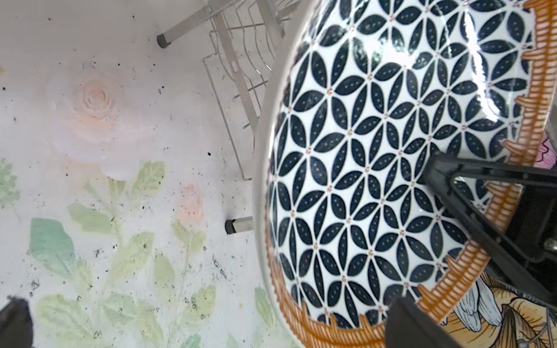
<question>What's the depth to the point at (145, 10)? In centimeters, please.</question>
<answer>40.7 centimeters or so.</answer>
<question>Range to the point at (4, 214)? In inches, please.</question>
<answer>10.0 inches from the camera.</answer>
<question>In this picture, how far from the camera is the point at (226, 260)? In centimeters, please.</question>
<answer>Looks like 46.2 centimeters.</answer>
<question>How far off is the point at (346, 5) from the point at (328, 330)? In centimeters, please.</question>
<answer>Around 13.7 centimeters, point to point.</answer>
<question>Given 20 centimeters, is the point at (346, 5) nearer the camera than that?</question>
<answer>yes</answer>
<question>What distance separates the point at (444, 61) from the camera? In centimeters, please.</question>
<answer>Somewhere near 22.0 centimeters.</answer>
